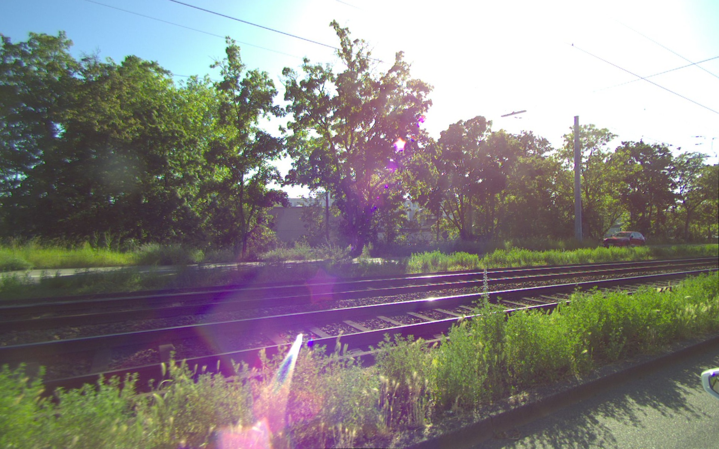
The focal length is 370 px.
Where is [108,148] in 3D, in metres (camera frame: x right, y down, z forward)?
(-14.12, -4.19, 20.50)

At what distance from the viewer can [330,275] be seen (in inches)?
414

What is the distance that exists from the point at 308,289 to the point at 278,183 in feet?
31.2

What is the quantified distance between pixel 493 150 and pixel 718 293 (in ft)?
101

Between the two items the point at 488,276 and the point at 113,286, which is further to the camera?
the point at 488,276

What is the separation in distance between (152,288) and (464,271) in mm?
8996

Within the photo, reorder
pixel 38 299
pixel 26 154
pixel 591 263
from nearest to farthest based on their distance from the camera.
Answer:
pixel 38 299 < pixel 591 263 < pixel 26 154

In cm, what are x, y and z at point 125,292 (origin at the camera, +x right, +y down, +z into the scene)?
(-505, 133, 787)

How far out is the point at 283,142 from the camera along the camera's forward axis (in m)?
16.6

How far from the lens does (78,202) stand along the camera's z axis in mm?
19933

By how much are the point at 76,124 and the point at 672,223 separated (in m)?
73.6

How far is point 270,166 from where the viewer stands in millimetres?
17411

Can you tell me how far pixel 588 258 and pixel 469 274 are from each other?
907cm

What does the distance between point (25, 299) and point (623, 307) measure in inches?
365

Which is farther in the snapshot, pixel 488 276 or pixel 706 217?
pixel 706 217

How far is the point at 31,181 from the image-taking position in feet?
60.0

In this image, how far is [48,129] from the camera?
68.6 ft

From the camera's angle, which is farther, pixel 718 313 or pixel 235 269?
pixel 235 269

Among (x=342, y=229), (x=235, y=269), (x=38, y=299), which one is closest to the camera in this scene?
(x=38, y=299)

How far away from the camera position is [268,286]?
8811 millimetres

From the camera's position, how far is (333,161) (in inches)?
672

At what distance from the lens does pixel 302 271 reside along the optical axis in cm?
1044

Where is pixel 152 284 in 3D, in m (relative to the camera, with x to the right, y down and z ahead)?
(-4.79, 1.26, 8.42)
